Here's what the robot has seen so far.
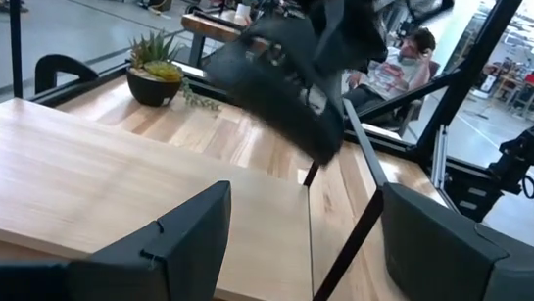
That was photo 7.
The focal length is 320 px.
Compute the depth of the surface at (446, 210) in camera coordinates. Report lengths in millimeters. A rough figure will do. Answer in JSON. {"estimate_mm": 81}
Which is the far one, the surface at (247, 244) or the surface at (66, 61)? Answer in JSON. {"estimate": "surface at (66, 61)"}
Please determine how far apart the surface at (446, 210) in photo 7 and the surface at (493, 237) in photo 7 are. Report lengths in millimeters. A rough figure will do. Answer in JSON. {"estimate_mm": 16}
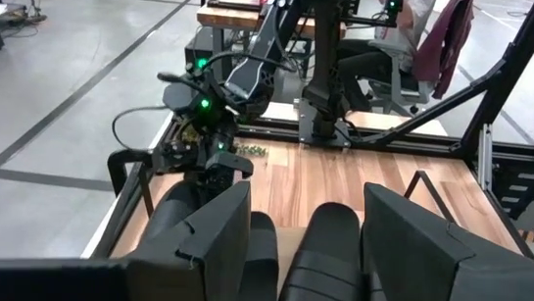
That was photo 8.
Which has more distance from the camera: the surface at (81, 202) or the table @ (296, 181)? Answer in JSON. {"estimate": "surface at (81, 202)"}
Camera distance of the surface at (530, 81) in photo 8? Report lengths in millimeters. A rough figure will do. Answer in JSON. {"estimate_mm": 3147}
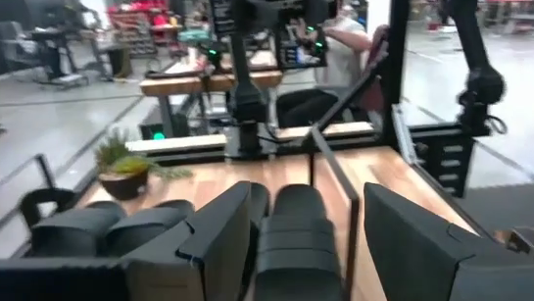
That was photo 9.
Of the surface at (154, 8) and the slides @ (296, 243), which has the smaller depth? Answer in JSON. {"estimate": "slides @ (296, 243)"}
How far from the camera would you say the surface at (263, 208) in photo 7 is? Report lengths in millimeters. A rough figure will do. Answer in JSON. {"estimate_mm": 382}
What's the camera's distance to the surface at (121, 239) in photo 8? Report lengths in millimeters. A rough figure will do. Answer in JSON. {"estimate_mm": 553}
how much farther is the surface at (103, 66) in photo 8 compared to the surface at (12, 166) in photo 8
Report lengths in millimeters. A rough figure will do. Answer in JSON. {"estimate_mm": 1136}
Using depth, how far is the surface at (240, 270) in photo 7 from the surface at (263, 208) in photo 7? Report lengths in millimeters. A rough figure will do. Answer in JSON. {"estimate_mm": 99}
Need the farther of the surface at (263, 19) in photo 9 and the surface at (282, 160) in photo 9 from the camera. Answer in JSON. {"estimate": "surface at (282, 160) in photo 9"}
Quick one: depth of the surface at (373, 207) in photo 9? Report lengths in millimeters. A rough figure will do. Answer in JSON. {"estimate_mm": 92}
